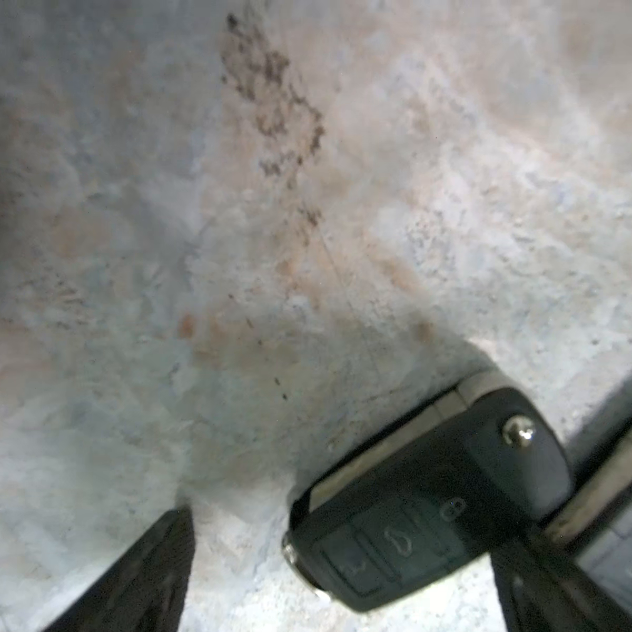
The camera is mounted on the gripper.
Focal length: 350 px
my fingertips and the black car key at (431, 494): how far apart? about 2.9 cm
